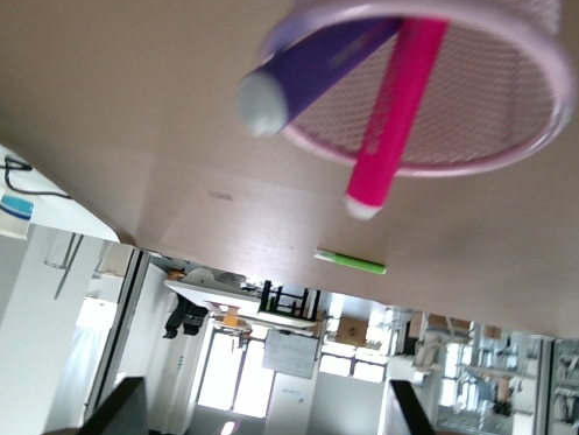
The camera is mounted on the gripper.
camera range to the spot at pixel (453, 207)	438 millimeters.
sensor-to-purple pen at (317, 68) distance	120 millimeters.
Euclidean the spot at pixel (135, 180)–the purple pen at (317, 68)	499 millimeters.
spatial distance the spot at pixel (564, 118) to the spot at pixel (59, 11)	278 millimeters.
